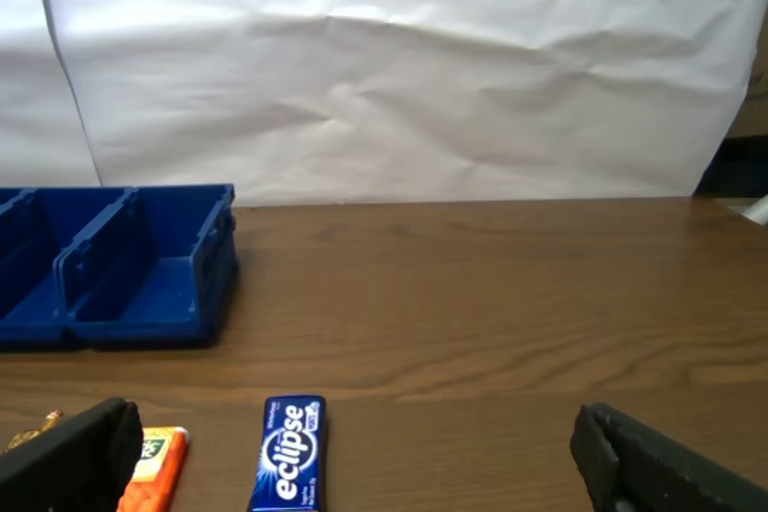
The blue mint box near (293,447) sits 185 mm from the gripper's fingertips.
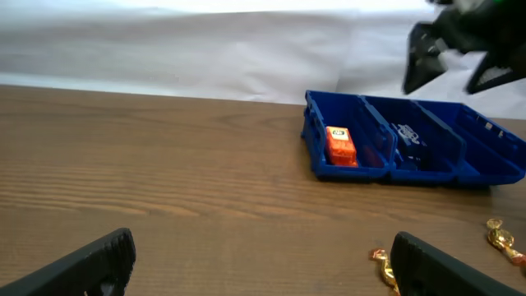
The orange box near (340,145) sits 328 mm from the gripper's fingertips.
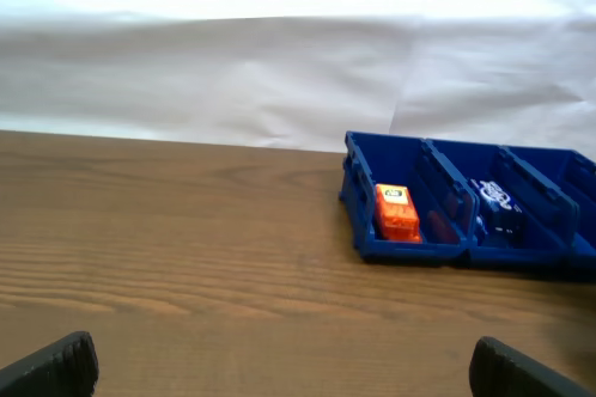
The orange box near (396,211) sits 328 mm from the gripper's fingertips.
